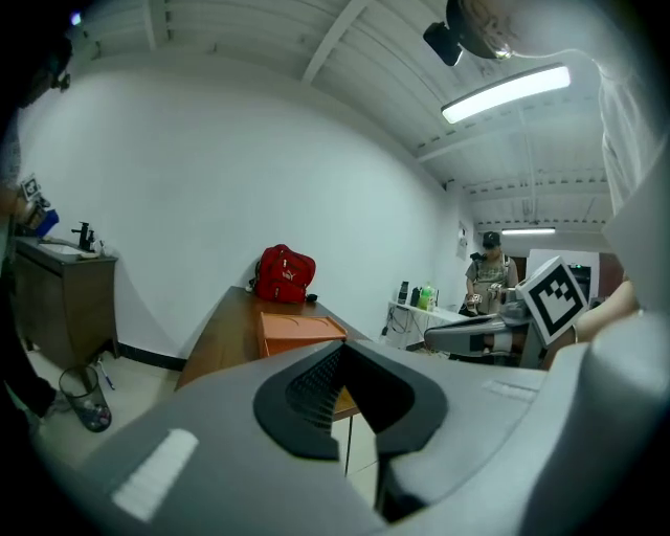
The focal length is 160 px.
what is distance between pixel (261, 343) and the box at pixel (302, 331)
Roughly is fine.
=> about 11 cm
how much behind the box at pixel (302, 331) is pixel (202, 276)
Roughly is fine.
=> about 41 cm
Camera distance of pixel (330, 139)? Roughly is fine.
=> about 116 cm
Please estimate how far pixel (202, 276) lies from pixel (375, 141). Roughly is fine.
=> about 198 cm
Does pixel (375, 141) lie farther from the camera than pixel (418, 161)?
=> no
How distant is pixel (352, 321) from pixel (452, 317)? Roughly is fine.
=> about 92 cm
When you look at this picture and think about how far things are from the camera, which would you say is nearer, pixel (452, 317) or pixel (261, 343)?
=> pixel (261, 343)
